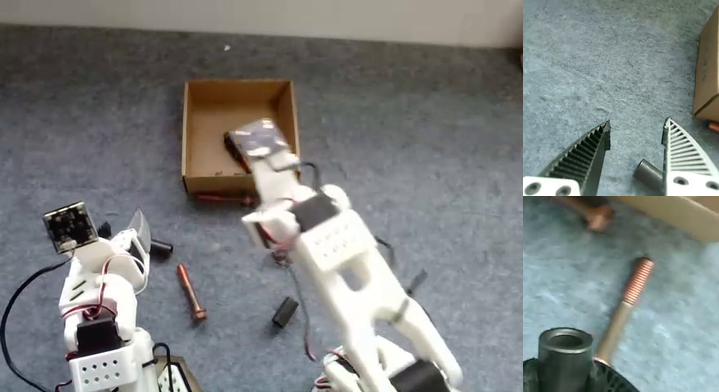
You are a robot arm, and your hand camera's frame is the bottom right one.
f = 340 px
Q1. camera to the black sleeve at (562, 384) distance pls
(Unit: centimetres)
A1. The depth of the black sleeve at (562, 384) is 10.7 centimetres.

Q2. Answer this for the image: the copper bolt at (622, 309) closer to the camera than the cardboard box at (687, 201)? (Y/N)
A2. N

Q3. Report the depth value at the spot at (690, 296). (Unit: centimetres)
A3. From the viewpoint of this photo, the spot at (690, 296) is 20.8 centimetres away.

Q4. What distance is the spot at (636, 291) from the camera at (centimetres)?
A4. In camera coordinates, the spot at (636, 291) has a depth of 19.9 centimetres.

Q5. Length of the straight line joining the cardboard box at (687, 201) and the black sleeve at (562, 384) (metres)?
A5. The cardboard box at (687, 201) and the black sleeve at (562, 384) sit about 0.097 metres from each other.

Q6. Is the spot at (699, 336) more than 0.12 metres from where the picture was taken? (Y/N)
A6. Y

